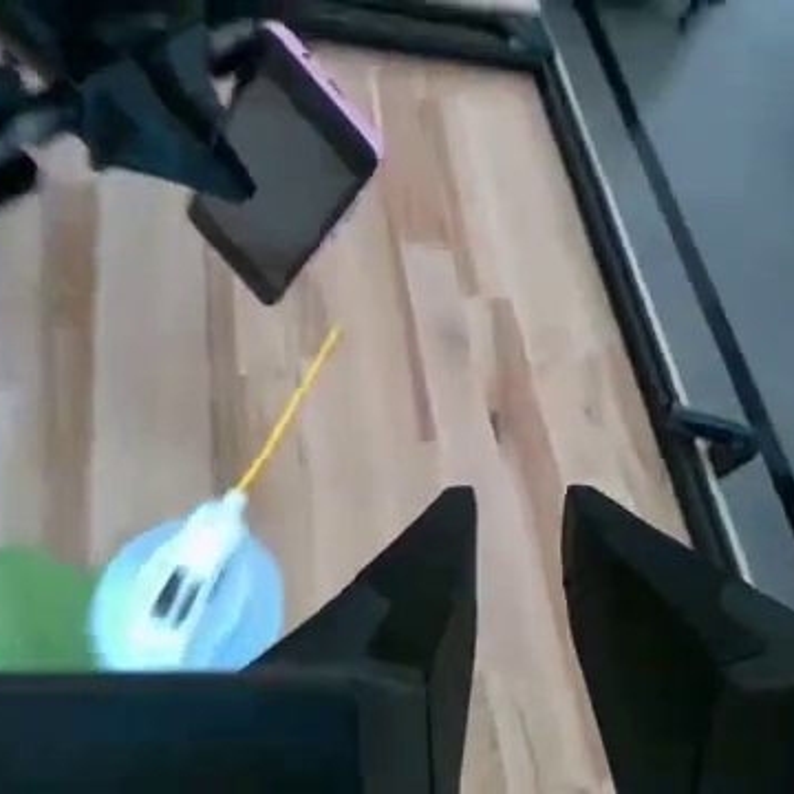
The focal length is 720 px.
**Question:** Viewed upside down, would the thin yellow straw look higher in the photo than the phone?
(1) yes
(2) no
**Answer:** 1

**Question:** Reading the image from its top edge downward, does the phone come before the thin yellow straw?
(1) no
(2) yes
**Answer:** 2

**Question:** Would a sideways shift to the camera's right take the gripper away from or toward the thin yellow straw?
(1) toward
(2) away from
**Answer:** 2

